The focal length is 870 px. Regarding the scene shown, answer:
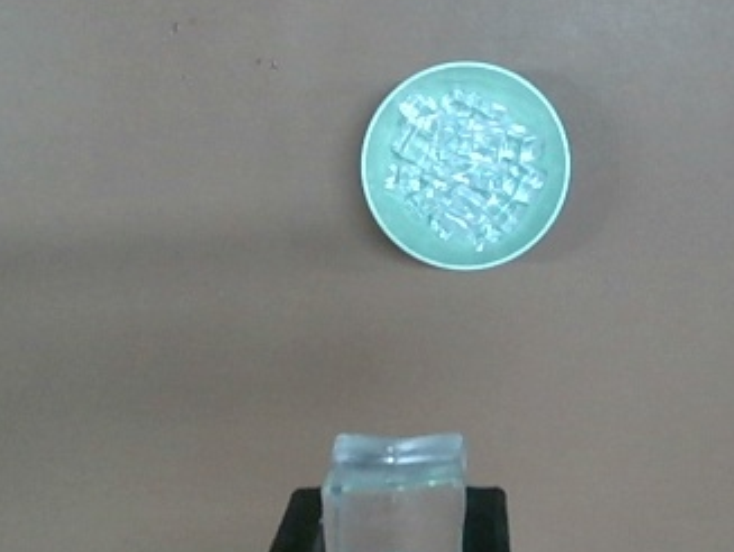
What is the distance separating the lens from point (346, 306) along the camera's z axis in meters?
0.63

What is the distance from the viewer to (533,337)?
2.048ft

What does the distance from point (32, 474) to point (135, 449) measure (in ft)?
0.27

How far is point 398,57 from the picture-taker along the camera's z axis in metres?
0.59

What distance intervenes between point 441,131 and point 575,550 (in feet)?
1.09

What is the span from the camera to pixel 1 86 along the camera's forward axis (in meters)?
0.62

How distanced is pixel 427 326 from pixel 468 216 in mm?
92

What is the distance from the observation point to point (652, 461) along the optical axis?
63.5 centimetres

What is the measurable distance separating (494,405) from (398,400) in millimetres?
71

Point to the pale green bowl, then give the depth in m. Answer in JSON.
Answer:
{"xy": [465, 173], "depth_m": 0.579}

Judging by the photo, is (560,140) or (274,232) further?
(274,232)

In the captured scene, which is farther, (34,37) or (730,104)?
(34,37)

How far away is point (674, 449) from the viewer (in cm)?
63.2

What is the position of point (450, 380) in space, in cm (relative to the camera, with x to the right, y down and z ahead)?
(6.1, 7.5, 63.7)

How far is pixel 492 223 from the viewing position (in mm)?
583

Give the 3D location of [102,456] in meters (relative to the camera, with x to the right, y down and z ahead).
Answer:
(-0.194, 0.133, 0.674)

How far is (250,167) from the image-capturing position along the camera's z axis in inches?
24.33

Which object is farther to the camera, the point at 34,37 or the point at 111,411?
the point at 111,411
